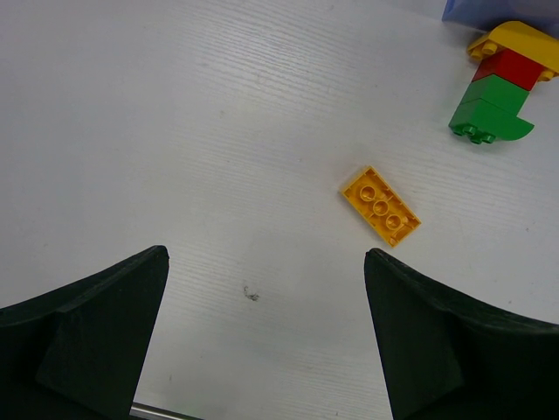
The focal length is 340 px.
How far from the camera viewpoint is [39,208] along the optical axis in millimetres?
302

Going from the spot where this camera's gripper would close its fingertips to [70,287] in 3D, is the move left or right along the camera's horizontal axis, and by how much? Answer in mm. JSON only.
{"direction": "left", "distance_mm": 53}

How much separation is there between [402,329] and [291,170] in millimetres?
203

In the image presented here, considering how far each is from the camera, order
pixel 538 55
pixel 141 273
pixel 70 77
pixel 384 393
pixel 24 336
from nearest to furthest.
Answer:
1. pixel 24 336
2. pixel 141 273
3. pixel 538 55
4. pixel 70 77
5. pixel 384 393

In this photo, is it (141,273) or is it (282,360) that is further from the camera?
(282,360)

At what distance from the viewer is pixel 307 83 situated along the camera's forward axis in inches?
11.02

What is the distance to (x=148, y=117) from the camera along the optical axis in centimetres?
28.7

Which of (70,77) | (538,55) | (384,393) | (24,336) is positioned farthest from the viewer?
(384,393)

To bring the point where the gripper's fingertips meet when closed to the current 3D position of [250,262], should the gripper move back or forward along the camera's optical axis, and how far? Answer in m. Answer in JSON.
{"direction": "forward", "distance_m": 0.155}

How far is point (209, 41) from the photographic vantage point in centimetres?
27.6

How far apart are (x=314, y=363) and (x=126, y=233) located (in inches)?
8.28

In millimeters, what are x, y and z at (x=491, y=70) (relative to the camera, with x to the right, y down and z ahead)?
(161, -108, 252)

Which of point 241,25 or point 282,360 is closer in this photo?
point 241,25

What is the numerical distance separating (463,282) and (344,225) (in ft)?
0.39

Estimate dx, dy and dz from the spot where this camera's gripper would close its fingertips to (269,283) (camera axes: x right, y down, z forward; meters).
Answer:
(-0.001, 0.044, 0.158)

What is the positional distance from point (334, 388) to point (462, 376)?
28.5 cm

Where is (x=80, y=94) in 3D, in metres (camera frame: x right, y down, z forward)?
(-0.165, -0.101, 0.285)

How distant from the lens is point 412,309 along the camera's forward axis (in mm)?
95

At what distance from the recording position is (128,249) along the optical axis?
1.002 feet

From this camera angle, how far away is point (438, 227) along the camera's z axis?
0.30m

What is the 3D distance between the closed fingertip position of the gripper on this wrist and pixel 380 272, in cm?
5.0

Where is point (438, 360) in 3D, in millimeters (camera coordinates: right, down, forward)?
(39, 35, 80)

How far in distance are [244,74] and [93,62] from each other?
0.13m

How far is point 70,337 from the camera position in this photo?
0.261ft

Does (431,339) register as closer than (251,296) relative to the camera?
Yes

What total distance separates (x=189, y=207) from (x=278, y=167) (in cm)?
8.4

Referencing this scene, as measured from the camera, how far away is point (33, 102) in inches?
11.30
